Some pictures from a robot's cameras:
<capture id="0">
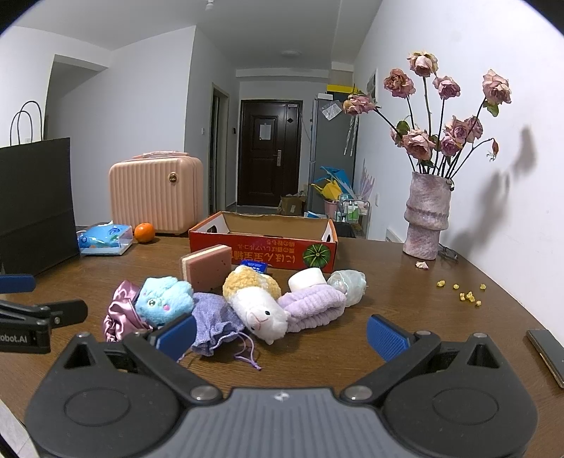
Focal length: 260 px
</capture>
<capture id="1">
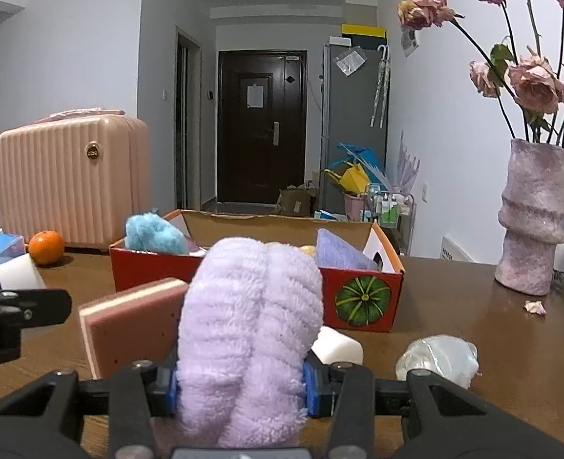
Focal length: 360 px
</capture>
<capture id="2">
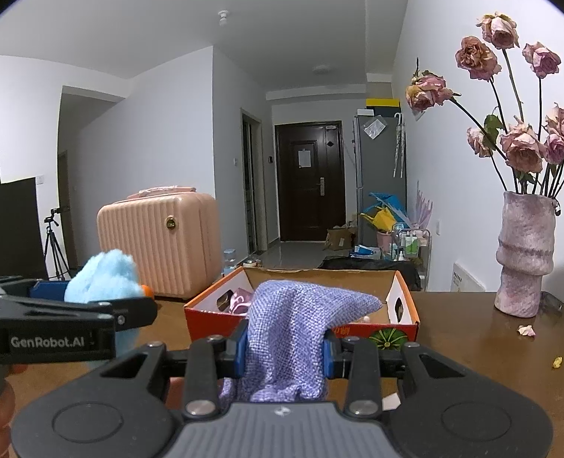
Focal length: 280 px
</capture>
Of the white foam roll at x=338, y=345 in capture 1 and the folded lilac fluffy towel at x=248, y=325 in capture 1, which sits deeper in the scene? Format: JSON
{"answer": "white foam roll"}
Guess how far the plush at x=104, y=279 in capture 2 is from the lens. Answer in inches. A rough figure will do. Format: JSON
{"answer_in": 6}
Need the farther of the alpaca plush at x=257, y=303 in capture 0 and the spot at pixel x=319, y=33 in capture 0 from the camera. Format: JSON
{"answer": "spot at pixel x=319, y=33 in capture 0"}
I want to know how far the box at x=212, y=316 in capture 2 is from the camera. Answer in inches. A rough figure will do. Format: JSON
{"answer_in": 14}
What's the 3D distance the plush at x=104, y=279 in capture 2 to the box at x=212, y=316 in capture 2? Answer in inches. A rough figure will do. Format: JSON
{"answer_in": 9}
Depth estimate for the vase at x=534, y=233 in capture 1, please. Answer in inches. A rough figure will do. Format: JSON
{"answer_in": 18}
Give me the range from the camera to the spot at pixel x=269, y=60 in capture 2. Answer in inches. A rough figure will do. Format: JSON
{"answer_in": 126}
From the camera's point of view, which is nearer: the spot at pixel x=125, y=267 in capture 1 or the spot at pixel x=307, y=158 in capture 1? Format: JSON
{"answer": "spot at pixel x=125, y=267 in capture 1"}
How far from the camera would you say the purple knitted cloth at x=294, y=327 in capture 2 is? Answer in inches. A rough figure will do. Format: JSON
{"answer_in": 5}
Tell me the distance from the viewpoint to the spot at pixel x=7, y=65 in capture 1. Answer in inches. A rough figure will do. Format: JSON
{"answer_in": 99}
